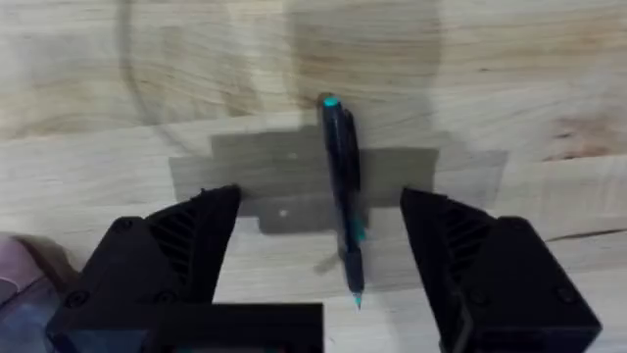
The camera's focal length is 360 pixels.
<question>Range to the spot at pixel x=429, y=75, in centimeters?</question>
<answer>I'd estimate 17.9 cm.</answer>
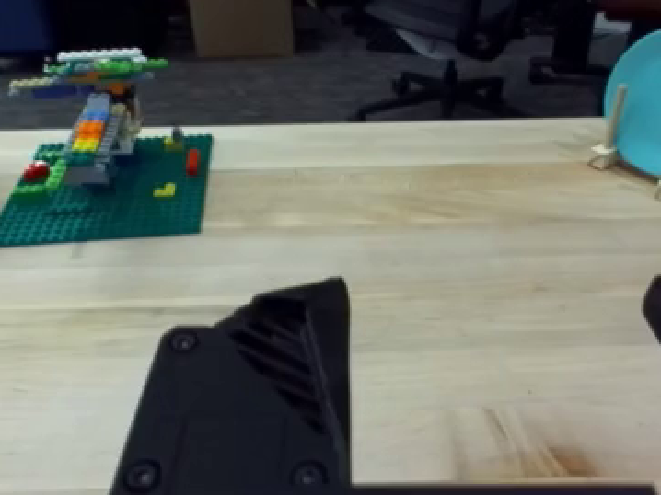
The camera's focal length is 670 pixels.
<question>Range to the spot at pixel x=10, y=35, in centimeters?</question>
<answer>I'd estimate 308.8 cm.</answer>
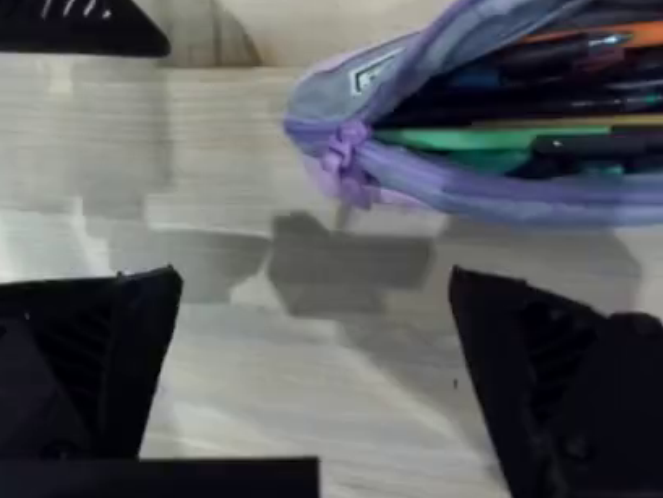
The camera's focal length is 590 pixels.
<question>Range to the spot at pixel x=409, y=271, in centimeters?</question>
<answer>I'd estimate 32.7 cm.</answer>
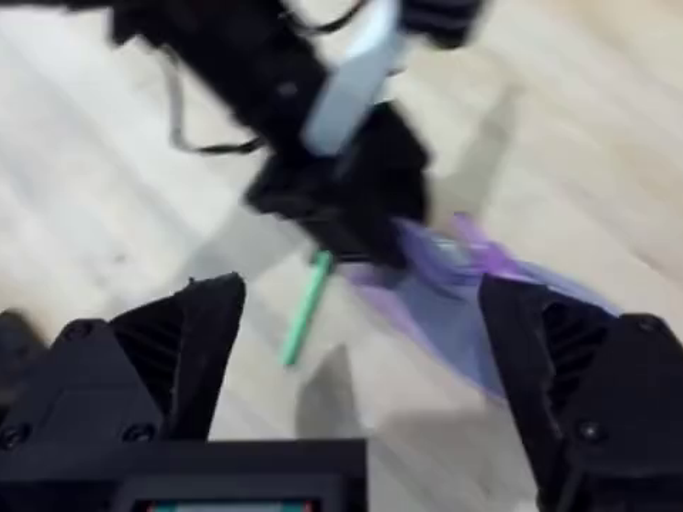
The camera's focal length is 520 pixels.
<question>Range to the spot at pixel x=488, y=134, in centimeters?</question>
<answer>I'd estimate 44.0 cm.</answer>
